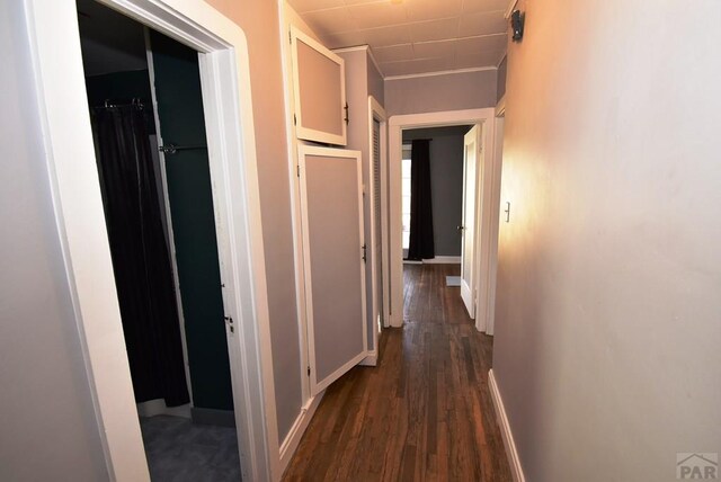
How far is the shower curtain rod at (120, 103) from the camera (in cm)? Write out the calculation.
Endpoints: (91, 104), (145, 105)
Actual size ≈ 32.7 cm
Apparent size = √((145 − 91)² + (105 − 104)²) = 54 px
Focal length ≈ 330 px
Depth = focal length × actual size / apparent size = 330 × 32.7 / 54 = 199.8 cm
